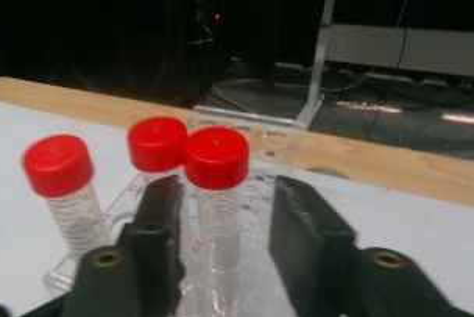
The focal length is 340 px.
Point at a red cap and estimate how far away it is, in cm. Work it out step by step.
Position in the image: (58, 169)
Edges: (26, 176), (87, 156)
Size in the image = √((87 − 26)² + (176 − 156)²) = 64 px
Real size ≈ 1.9 cm
Distance from the camera = focal length × real size / size in the image = 340 × 1.9 / 64 = 10.1 cm
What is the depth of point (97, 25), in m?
1.403
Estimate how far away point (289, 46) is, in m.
1.968
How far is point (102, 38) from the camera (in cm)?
143.3
